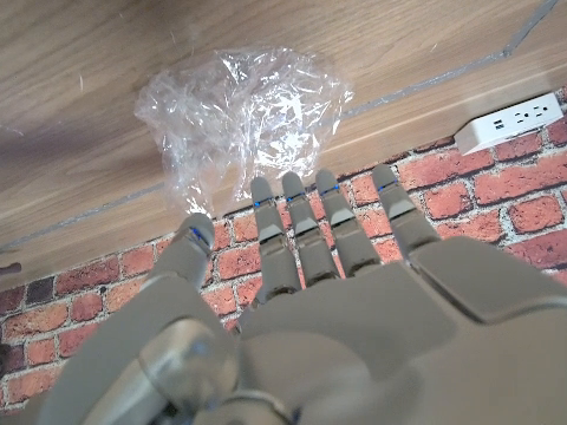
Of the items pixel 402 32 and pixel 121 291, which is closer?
pixel 402 32

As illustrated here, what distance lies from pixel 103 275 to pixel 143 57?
0.658 m

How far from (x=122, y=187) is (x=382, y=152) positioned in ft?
1.461

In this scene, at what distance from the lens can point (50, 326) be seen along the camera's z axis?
0.667 meters

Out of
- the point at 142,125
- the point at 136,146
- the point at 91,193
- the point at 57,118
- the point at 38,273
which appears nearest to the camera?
the point at 57,118

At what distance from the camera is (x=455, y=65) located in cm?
28.6

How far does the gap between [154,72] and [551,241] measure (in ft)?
2.309

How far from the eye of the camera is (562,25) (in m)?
0.272

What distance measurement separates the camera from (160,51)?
0.166 metres

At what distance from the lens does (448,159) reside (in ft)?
1.820

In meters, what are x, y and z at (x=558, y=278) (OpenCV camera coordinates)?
(0.528, 0.116, 0.499)

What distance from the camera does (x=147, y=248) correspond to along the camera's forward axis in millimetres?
648

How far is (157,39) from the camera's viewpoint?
15.8 centimetres

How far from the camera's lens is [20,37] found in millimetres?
135

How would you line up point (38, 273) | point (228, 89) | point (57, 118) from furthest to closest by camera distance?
point (38, 273), point (57, 118), point (228, 89)

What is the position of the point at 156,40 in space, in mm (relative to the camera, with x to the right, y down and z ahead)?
(-75, -94, 159)

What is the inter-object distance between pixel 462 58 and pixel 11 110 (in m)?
0.388

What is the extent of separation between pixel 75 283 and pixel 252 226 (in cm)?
48.6

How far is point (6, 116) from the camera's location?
178 mm

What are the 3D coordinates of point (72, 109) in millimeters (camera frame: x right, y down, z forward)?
(-150, -67, 189)

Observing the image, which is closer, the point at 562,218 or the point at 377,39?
the point at 377,39

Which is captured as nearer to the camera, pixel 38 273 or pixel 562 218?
pixel 562 218

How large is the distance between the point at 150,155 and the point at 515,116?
585mm
